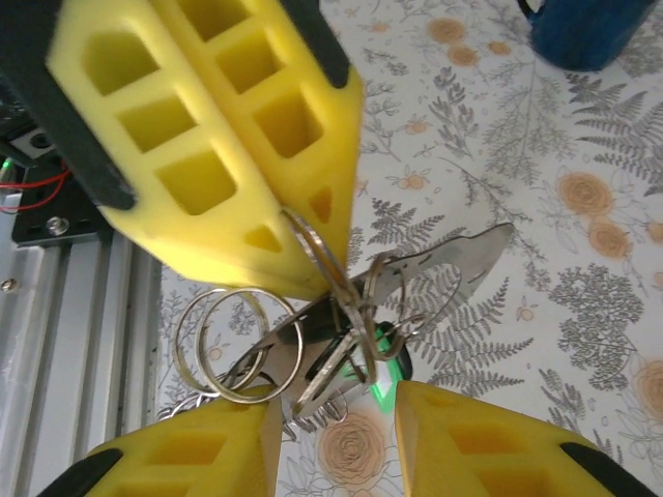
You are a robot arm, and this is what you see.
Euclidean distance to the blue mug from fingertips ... 15.4 in
